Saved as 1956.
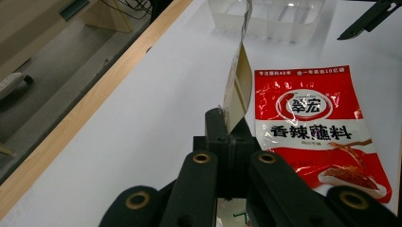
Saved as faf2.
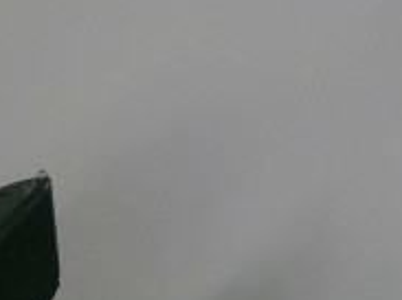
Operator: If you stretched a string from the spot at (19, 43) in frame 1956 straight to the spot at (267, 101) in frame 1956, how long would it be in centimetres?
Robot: 136.4
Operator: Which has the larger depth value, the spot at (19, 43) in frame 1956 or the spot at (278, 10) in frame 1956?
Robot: spot at (19, 43) in frame 1956
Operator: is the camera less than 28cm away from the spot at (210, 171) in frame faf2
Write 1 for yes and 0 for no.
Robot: 1
